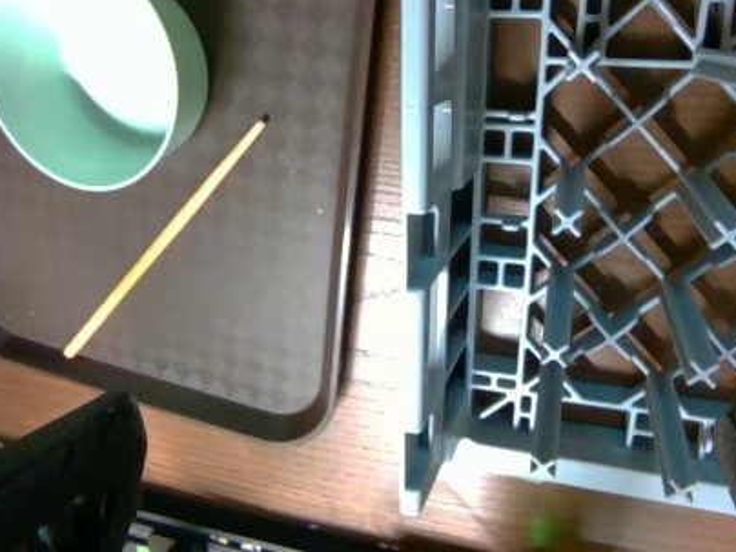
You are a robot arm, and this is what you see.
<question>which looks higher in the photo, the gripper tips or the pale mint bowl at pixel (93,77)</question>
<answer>the pale mint bowl at pixel (93,77)</answer>
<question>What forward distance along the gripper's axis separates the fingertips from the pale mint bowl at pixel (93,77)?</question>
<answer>273 millimetres</answer>
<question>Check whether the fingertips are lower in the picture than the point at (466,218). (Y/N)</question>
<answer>Y</answer>
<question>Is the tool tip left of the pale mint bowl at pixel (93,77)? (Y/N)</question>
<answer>N</answer>
